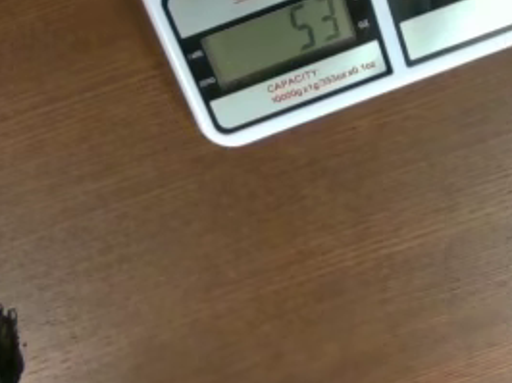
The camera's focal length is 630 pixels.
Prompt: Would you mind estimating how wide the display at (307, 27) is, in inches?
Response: 0.7 in

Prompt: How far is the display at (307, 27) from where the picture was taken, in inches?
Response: 8.7 in

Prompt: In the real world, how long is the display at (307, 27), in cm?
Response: 5.2 cm

